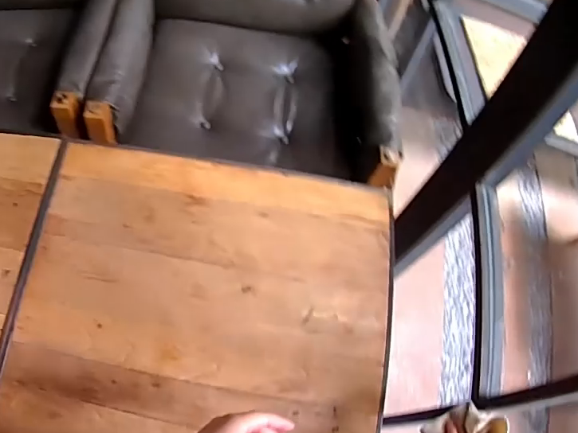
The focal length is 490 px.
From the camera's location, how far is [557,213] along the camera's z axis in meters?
2.189

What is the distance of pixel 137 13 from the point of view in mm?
1149

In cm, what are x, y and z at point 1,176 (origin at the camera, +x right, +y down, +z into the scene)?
(-50.5, -7.9, 76.6)

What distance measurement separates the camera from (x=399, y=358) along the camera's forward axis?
1.680 metres

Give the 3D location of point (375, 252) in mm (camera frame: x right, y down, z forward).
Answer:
(159, 61, 880)

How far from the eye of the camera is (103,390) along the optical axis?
0.656 meters

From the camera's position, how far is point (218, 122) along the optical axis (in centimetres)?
121.3

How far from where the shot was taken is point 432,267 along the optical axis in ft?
6.046

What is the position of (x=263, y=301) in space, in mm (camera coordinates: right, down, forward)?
(-38, 135, 784)

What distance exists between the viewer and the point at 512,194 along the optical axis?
2.199 metres

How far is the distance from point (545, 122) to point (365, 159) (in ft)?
1.687

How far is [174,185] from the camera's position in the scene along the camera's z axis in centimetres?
83.1

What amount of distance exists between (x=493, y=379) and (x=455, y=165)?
0.377 metres

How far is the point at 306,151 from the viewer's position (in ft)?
4.030

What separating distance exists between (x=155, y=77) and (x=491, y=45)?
4.259 feet

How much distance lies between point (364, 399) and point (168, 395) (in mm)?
317
